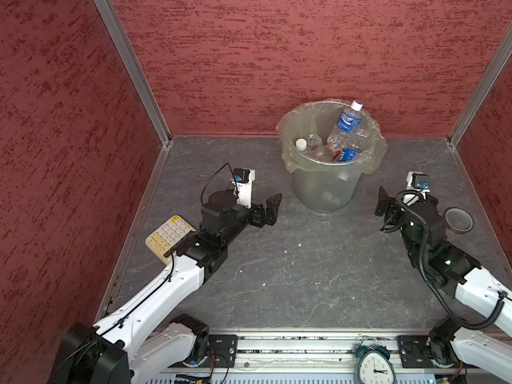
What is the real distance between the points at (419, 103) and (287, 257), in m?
0.74
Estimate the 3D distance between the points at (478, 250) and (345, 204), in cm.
43.3
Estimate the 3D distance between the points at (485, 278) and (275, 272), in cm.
55.0
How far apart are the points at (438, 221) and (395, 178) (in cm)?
56.3
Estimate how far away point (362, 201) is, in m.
1.05
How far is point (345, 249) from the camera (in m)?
0.94
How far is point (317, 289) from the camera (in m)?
0.86
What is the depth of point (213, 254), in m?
0.59
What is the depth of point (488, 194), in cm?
106.1
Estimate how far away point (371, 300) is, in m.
0.85
